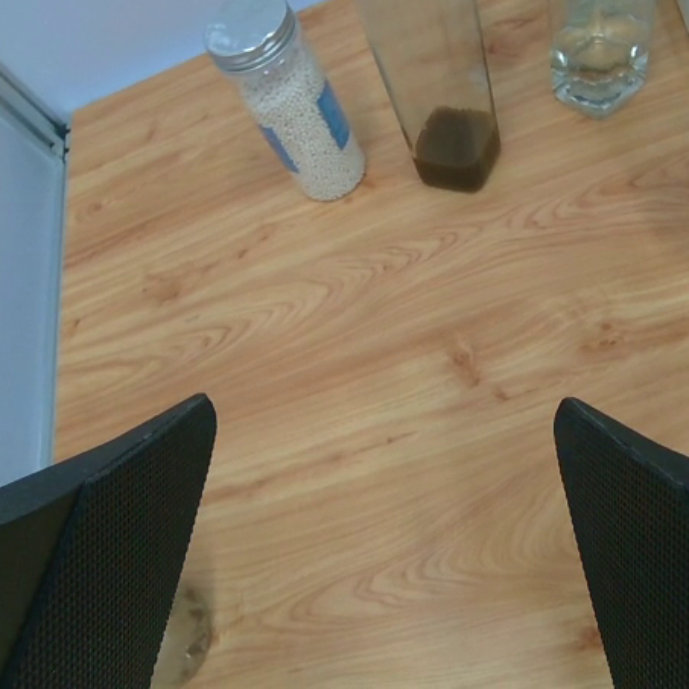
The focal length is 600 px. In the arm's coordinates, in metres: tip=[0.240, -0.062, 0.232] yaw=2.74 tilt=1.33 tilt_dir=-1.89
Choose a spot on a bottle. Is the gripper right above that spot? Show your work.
Bottle: at (254, 41)
Going straight down, the gripper lands at: (503, 528)
Offset right in the image ≈ -0.105 m
Offset up in the image ≈ 0.260 m
Image right, in the arm's axes = (cos(yaw), sin(yaw)) = (cos(2.74), sin(2.74)) = (-0.920, 0.391)
Image up, in the arm's axes = (-sin(yaw), cos(yaw)) = (-0.391, -0.920)
Move = offset right · image right + offset up · image up = -0.105 · (-0.920, 0.391) + 0.260 · (-0.391, -0.920) = (-0.005, -0.280) m
Target = tip + move = (0.240, -0.062) + (-0.005, -0.280) = (0.235, -0.342) m
Distance to move = √((-0.005)² + (-0.280)²) = 0.280 m
Lined up (within 0.02 m)? 0.280 ≥ 0.02, so no
